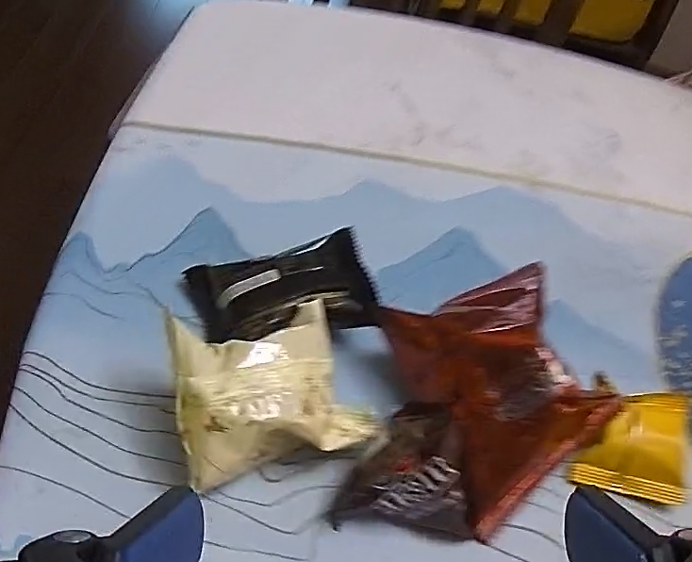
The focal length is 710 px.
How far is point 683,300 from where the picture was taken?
39.4 cm

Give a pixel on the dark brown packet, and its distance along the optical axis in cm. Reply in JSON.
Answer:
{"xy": [408, 483], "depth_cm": 24.9}

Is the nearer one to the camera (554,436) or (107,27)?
(554,436)

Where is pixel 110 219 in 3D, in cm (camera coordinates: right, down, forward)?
(-11.8, -3.2, 34.2)

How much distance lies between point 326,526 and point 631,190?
12.71 inches

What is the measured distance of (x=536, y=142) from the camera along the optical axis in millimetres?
464

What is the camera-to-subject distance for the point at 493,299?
0.302 m

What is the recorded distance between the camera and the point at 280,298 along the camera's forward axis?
297 mm

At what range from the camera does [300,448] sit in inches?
10.80

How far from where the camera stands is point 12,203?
4.442ft

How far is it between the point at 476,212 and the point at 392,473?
197 millimetres

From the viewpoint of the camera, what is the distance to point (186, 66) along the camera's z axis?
440 millimetres

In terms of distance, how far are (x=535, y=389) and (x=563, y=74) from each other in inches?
14.26

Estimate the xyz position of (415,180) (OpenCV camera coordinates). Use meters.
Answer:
(0.040, -0.059, 0.409)

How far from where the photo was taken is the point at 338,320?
11.89 inches

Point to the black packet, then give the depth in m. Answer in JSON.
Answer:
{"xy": [286, 289], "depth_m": 0.299}

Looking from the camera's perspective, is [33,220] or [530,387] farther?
[33,220]

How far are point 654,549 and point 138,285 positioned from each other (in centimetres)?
27.0

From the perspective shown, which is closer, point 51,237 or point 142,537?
point 142,537
